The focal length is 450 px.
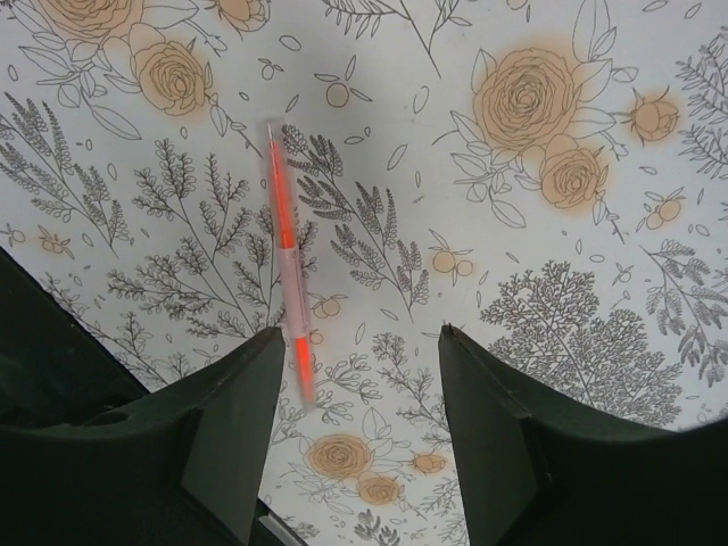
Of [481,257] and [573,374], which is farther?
[573,374]

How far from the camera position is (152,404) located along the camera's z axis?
0.08 m

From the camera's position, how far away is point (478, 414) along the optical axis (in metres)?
0.10

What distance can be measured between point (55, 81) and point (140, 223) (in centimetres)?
6.3

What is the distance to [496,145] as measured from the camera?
19.0 centimetres

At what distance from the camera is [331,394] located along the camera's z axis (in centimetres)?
25.1

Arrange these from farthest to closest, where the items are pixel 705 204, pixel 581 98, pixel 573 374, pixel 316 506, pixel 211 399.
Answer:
pixel 316 506 > pixel 573 374 > pixel 705 204 > pixel 581 98 > pixel 211 399

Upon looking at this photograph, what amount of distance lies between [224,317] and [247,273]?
0.095ft

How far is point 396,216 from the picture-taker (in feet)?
0.67

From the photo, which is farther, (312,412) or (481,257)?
(312,412)

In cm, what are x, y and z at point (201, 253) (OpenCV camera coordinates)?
(-7.6, -1.2, 20.9)

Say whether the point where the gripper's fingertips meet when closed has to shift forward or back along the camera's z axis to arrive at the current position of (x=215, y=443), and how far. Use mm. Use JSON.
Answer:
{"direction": "back", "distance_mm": 67}

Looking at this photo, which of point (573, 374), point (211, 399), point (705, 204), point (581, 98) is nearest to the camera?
point (211, 399)

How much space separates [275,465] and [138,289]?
13.8 centimetres

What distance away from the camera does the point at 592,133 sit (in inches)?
7.44

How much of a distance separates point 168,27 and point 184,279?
10.7cm

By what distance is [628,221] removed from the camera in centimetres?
20.8

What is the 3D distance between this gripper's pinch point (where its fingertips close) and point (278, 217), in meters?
0.07

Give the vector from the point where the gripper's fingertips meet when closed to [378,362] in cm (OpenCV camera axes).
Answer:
(0.9, 2.6, 9.2)

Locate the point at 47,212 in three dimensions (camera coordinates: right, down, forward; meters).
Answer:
(-0.142, -0.029, 0.197)

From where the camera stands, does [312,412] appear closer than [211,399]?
No

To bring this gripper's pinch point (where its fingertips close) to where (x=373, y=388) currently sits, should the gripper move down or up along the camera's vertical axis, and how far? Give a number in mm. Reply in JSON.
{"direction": "down", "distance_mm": 43}

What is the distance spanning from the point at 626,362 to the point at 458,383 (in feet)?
0.58

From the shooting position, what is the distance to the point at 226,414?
3.50 inches

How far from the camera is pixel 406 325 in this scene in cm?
23.1

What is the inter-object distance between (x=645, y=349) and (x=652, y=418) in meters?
0.06

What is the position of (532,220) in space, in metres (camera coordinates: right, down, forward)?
(0.078, -0.027, 0.206)
